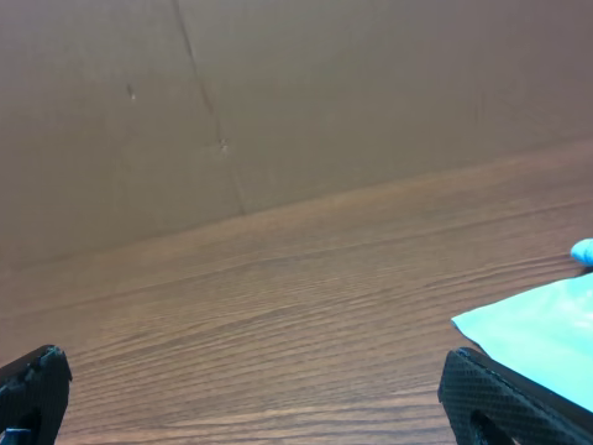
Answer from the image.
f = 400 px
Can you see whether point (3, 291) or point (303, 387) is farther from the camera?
point (3, 291)
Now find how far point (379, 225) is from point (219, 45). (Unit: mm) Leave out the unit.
317
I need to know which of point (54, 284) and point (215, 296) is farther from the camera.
point (54, 284)
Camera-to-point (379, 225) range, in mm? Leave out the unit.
512
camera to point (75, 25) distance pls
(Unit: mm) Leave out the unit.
496
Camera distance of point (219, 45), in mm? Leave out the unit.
525
